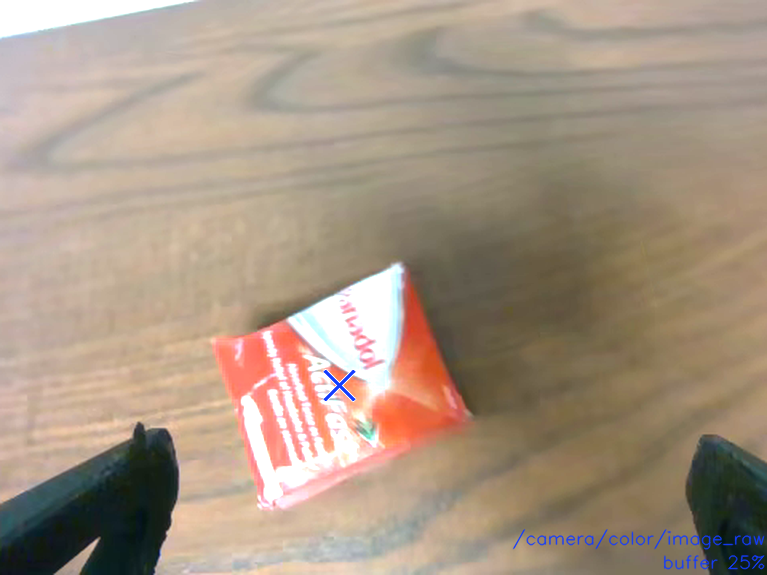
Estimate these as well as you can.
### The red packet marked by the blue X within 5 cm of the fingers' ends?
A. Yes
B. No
B

